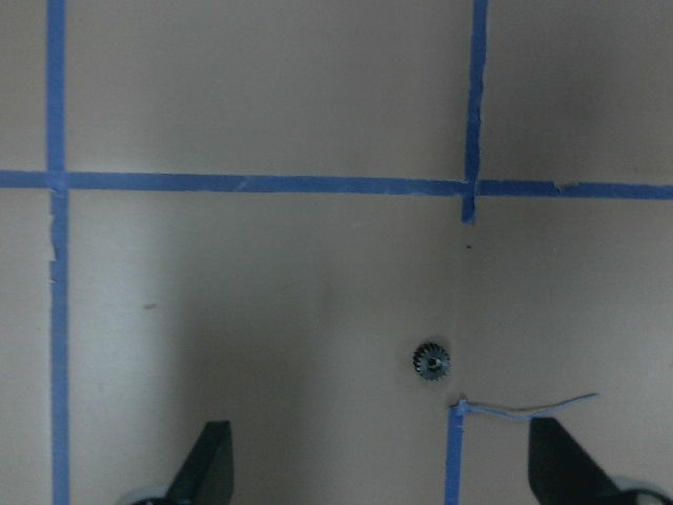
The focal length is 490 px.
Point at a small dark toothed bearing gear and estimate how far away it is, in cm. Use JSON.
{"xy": [431, 357], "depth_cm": 30.1}
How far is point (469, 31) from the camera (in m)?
0.296
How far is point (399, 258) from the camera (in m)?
0.302
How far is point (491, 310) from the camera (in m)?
0.311
